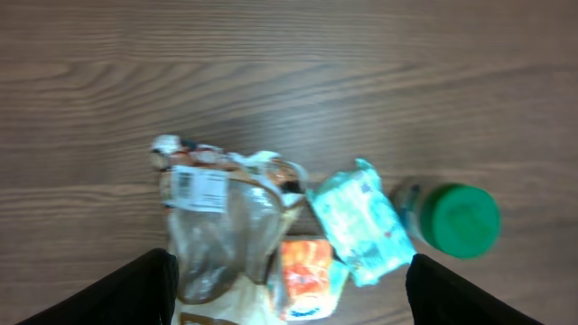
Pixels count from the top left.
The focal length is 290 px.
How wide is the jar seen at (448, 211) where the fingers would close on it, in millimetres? ~61 millimetres
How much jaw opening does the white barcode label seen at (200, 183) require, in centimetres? ~4.9 centimetres
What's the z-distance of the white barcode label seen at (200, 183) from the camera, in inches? ~10.4 inches
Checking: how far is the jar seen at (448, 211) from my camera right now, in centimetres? ~25.6 centimetres
